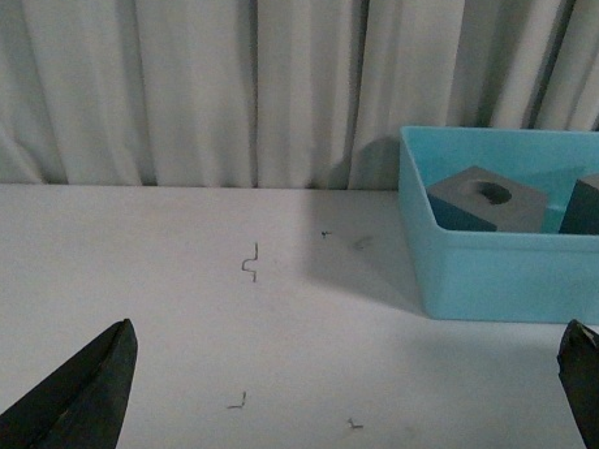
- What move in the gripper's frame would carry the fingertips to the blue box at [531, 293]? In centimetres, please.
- 20.4 cm right, 21.6 cm down, 28.3 cm forward
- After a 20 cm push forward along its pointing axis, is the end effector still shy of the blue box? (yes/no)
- Yes
